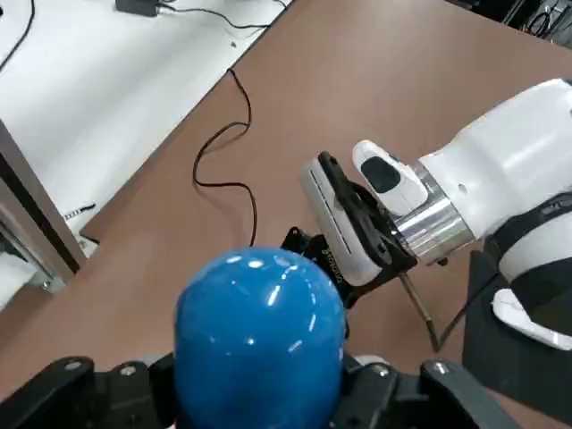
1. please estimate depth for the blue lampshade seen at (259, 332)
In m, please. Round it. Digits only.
0.10
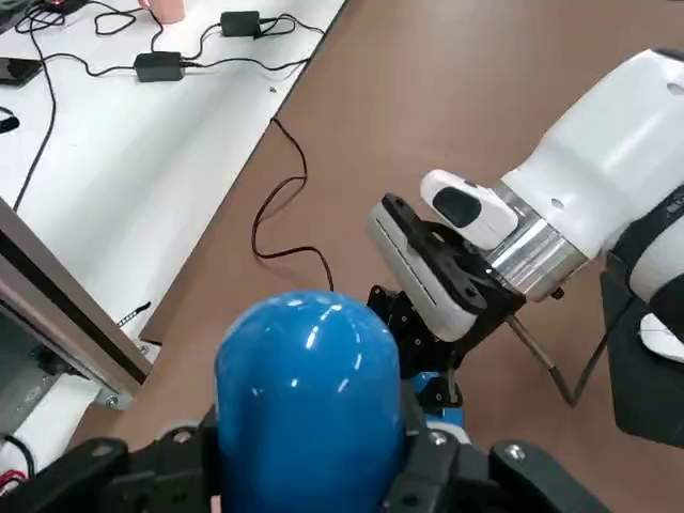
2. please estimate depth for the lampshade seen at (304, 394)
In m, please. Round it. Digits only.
0.10
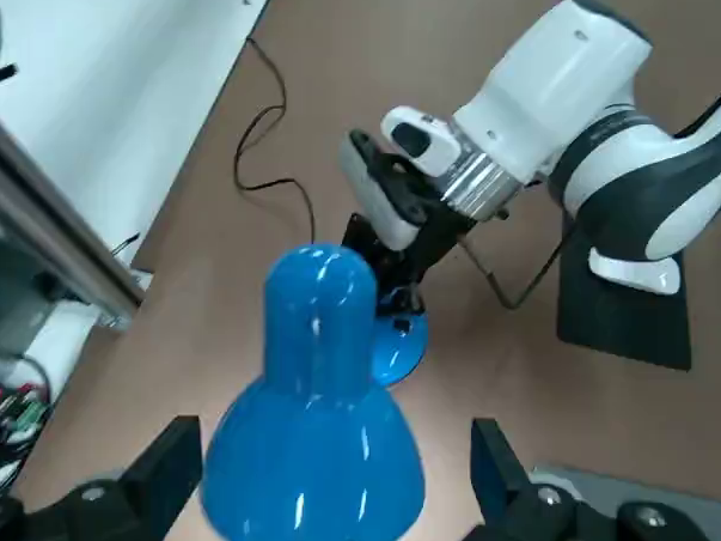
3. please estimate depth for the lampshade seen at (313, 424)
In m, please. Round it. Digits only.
0.14
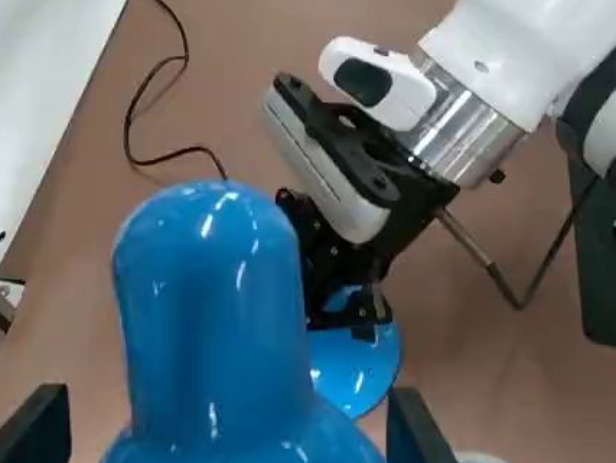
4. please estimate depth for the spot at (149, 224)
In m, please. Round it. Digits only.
0.13
